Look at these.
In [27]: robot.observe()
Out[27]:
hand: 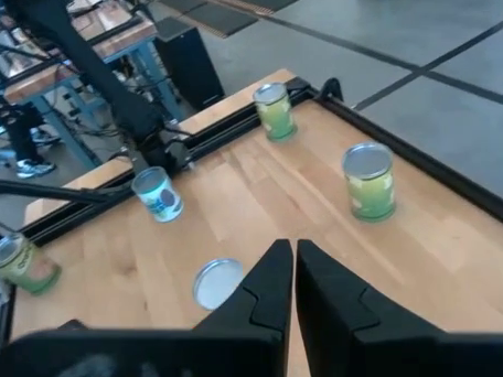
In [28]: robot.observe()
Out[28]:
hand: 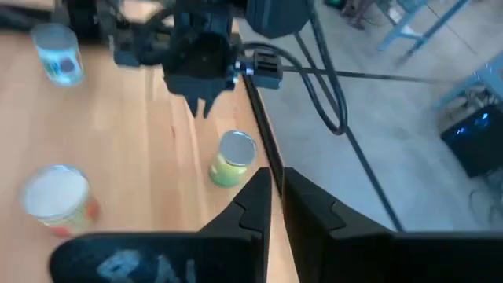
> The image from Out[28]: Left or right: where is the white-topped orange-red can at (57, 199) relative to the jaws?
Should be left.
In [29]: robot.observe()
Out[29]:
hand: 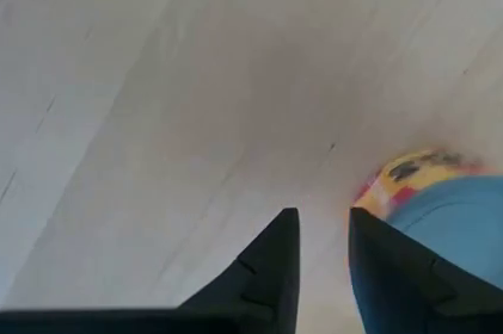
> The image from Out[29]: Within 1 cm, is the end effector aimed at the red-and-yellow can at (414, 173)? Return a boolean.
false
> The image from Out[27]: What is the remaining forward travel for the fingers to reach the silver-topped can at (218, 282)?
About 25.8 cm.
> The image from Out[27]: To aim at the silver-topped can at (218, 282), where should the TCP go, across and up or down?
5.9 cm to the left and 19.5 cm down in the gripper frame.
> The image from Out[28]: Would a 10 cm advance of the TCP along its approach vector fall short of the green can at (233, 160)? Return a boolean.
true
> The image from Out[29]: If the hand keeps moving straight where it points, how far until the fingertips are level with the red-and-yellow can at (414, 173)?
2.4 cm more.
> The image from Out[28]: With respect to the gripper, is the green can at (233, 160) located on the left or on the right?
Left, as far as I can tell.
